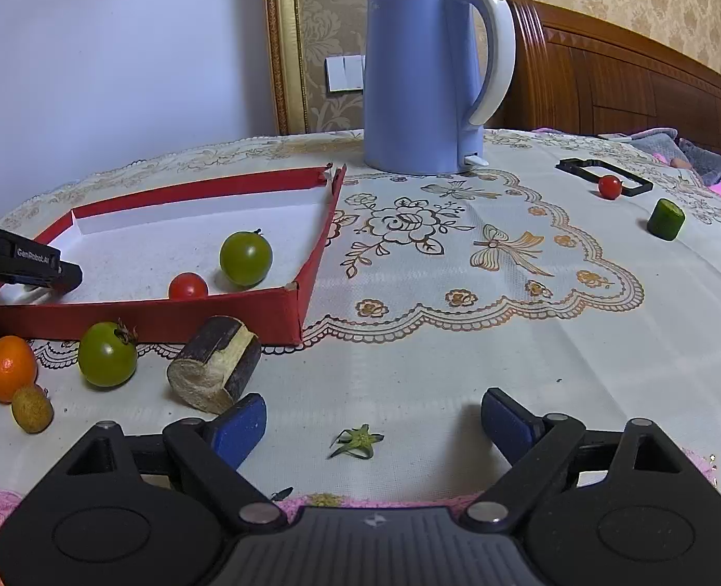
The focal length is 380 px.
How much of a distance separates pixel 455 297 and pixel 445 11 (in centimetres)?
30.9

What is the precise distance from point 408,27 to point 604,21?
1080 millimetres

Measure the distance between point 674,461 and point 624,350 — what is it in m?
0.13

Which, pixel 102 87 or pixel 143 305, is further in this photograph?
pixel 102 87

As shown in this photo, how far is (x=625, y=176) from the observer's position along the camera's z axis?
0.42m

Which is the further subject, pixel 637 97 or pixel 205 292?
pixel 637 97

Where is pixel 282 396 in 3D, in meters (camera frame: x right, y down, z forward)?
(-0.035, 0.046, 0.168)

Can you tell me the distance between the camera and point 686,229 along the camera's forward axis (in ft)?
0.94

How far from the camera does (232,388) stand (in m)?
0.15

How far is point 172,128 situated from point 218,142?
13.6 cm

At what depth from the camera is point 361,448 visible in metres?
0.14

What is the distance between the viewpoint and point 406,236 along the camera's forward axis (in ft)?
0.94

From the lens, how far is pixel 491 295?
0.715 feet

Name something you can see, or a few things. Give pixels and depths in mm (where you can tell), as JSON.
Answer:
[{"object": "longan", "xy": [32, 409]}, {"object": "blue kettle", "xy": [430, 74], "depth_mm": 351}, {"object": "green tomato", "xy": [107, 354], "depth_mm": 163}, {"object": "small red tomato", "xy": [609, 186], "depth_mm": 341}, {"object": "tomato stem", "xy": [357, 439], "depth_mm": 145}, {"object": "tray", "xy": [170, 317], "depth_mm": 184}]

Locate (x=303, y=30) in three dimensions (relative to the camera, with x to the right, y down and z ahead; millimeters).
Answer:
(-137, -604, 743)

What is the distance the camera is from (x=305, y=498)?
123 millimetres

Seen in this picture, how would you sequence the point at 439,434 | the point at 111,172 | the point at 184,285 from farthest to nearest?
the point at 111,172
the point at 184,285
the point at 439,434

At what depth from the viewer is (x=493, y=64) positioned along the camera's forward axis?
310mm
